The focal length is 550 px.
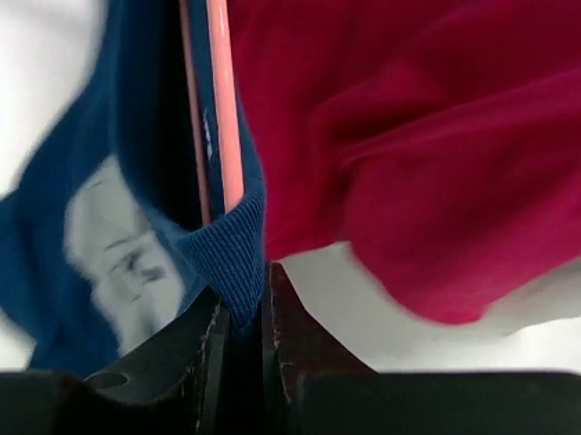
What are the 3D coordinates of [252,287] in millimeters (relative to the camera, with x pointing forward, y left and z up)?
(118, 8, -15)

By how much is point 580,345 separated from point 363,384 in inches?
24.57

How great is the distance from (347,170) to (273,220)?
12.1 centimetres

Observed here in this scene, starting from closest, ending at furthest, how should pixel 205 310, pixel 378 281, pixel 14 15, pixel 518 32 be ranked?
pixel 205 310 → pixel 518 32 → pixel 378 281 → pixel 14 15

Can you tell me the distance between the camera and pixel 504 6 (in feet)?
0.824

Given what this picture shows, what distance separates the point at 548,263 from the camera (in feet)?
0.888

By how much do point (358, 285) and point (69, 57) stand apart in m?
0.359

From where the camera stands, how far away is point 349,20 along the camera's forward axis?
399 mm

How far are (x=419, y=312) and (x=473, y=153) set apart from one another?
137 millimetres

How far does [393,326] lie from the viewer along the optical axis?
0.535m

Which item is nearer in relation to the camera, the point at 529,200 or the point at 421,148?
the point at 529,200

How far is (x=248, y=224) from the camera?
0.383ft

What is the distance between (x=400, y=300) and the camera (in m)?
0.368

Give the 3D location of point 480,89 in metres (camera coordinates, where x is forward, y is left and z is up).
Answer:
(0.267, -0.092, 0.063)

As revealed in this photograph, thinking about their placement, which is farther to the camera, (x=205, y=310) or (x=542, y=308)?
(x=542, y=308)

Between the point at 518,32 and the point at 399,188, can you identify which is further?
the point at 399,188

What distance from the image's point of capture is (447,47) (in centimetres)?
29.1

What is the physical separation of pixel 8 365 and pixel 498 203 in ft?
1.385

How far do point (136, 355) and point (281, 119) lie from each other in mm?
387

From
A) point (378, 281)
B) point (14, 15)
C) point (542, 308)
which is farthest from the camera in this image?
point (14, 15)

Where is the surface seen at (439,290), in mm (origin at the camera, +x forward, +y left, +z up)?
(335, -90, -44)

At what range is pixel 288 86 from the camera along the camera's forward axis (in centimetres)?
44.7

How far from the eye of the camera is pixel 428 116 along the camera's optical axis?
28.8cm
